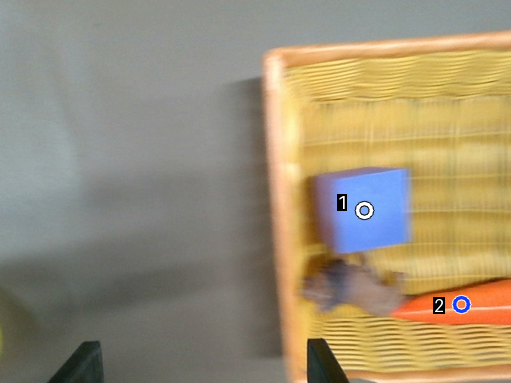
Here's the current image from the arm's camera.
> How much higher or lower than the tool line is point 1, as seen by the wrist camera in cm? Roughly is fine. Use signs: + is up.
5
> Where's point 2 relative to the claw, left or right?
right
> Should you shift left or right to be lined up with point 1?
right
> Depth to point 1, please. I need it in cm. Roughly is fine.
28
